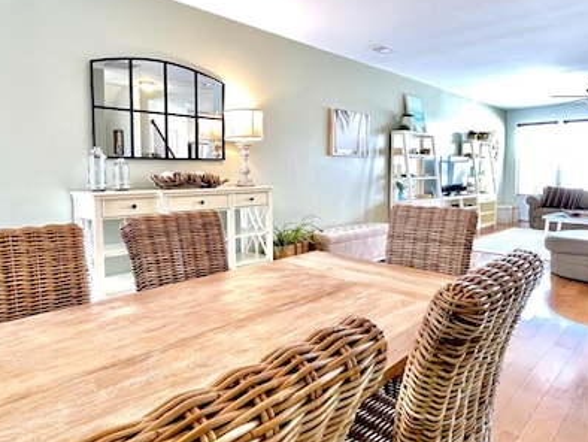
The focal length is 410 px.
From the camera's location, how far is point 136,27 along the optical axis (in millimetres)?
3072

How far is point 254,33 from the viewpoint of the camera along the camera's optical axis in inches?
151

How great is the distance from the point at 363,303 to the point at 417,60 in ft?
13.9

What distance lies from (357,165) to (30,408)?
15.2 ft

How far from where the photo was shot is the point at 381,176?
5.54 m

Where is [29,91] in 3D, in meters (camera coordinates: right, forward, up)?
(-1.65, 2.67, 0.83)

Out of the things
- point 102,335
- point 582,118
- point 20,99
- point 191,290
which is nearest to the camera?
point 102,335

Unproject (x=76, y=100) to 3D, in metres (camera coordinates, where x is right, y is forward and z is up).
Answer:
(-1.46, 2.87, 0.83)

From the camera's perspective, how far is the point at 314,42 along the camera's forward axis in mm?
4223

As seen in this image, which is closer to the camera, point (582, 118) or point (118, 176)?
point (118, 176)

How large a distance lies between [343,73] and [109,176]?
9.70 feet

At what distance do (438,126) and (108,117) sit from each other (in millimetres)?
5149

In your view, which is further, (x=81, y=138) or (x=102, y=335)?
(x=81, y=138)

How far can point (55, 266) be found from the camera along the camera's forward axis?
1.47m

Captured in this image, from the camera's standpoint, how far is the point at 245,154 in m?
3.70

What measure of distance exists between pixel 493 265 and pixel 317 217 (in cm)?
383

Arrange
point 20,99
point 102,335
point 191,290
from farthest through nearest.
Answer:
point 20,99, point 191,290, point 102,335

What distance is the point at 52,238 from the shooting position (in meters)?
1.48

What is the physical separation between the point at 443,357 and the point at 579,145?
8772 millimetres

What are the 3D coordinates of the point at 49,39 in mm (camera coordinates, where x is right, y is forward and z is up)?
(-1567, 2714, 1185)

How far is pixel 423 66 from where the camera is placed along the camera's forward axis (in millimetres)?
5001

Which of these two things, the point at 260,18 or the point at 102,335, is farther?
the point at 260,18

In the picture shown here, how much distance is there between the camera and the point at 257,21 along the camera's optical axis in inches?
142
